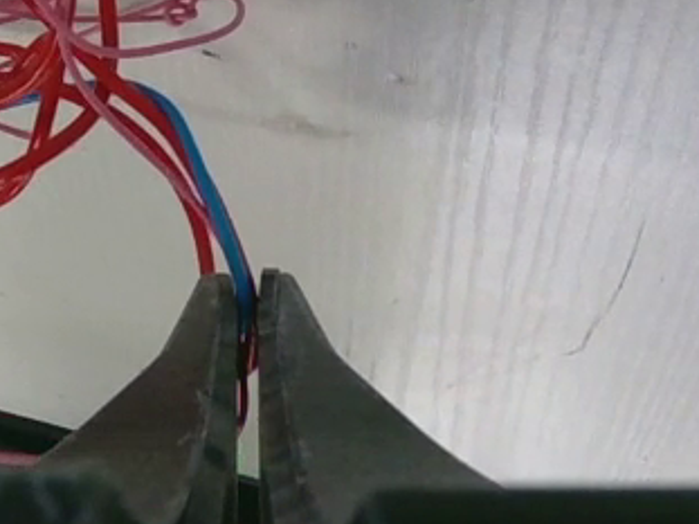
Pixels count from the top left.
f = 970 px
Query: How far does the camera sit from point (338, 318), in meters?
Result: ~0.251 meters
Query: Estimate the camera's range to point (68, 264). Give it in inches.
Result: ~10.2 inches
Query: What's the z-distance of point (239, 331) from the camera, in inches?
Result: ~4.5 inches
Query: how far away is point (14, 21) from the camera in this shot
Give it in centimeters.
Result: ~18.7 centimeters
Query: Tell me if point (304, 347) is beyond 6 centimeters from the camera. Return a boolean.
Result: true
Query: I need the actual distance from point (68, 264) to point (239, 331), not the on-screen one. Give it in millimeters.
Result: ~159 millimeters
